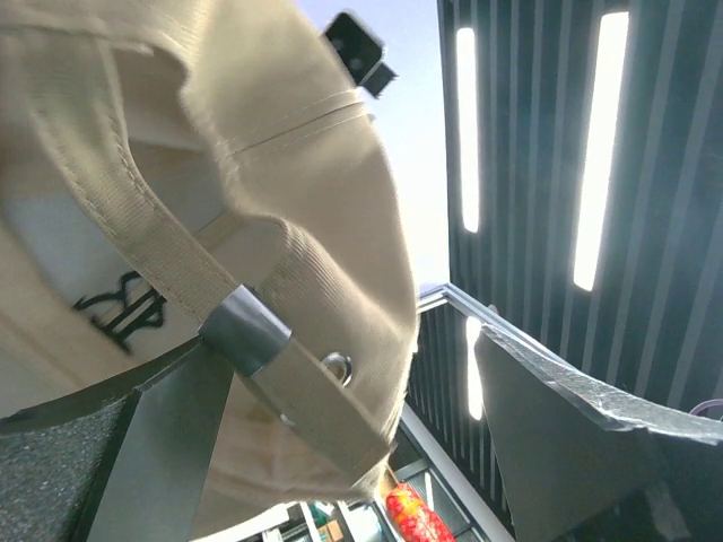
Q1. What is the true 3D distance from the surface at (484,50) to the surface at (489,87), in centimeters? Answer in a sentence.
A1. The segment joining the surface at (484,50) and the surface at (489,87) has a length of 18.0cm.

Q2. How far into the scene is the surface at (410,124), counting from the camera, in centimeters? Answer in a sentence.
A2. The camera sees the surface at (410,124) at a depth of 81.0cm.

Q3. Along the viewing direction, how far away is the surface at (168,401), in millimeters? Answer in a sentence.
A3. The estimated depth of the surface at (168,401) from the camera is 97mm.

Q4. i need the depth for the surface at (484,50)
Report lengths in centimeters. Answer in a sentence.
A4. The camera is separated from the surface at (484,50) by 217.2cm.

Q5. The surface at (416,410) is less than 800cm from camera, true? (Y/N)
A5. Y

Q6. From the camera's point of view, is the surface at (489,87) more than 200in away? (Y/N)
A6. N

